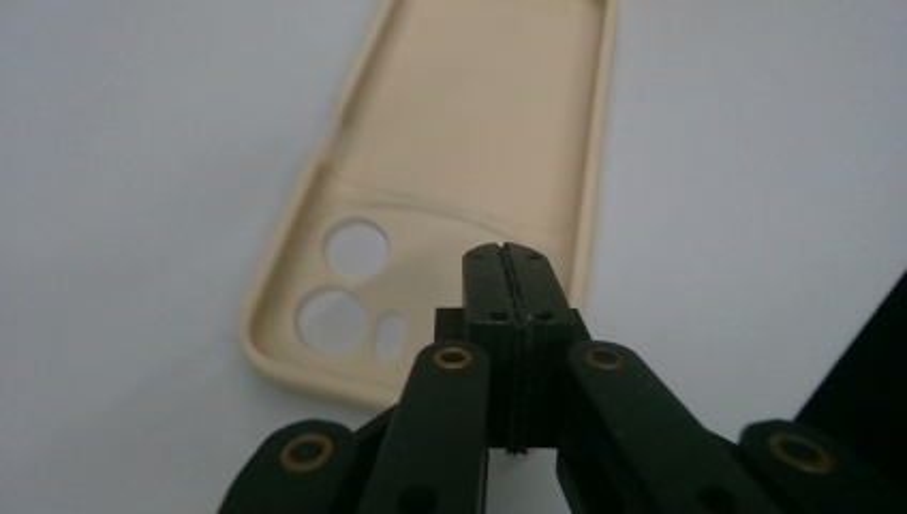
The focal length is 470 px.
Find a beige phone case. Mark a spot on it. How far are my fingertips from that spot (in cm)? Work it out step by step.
Where the fingertips would meet: at (493, 288), depth ≈ 11.4 cm
Beige phone case: at (454, 165), depth ≈ 14.5 cm
Ahead = object depth − fingertip depth = 14.5 − 11.4 = 3.1 cm
Right of the fingertips ≈ -0.9 cm
Down from the fingertips ≈ -3.6 cm
Total distance = √(ahead² + right² + down²) = √(3.1² + (-0.9)² + (-3.6)²) = 4.8 cm
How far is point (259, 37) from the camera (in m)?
0.16
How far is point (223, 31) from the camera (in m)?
0.16
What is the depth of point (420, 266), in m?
0.13
